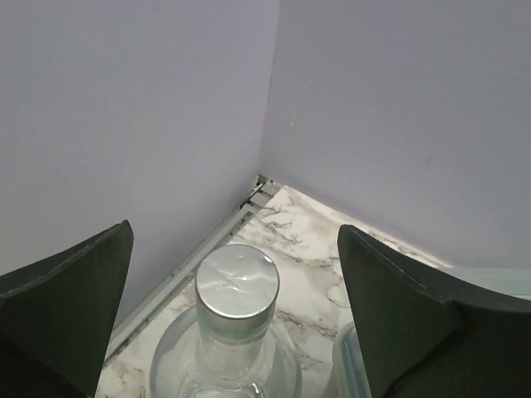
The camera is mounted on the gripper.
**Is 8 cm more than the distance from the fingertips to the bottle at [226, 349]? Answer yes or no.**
Yes

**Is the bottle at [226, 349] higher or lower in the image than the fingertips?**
Lower

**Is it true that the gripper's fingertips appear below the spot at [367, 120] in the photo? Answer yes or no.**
Yes

